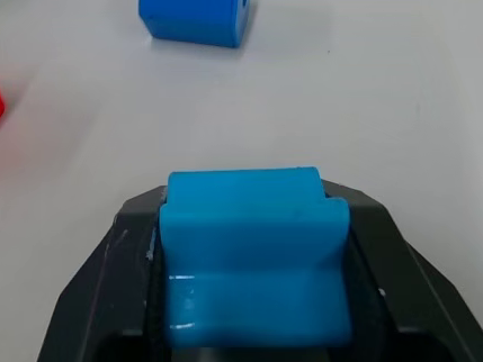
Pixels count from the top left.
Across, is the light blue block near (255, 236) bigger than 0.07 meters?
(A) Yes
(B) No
B
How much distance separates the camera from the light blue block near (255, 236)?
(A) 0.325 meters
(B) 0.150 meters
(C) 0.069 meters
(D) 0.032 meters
C
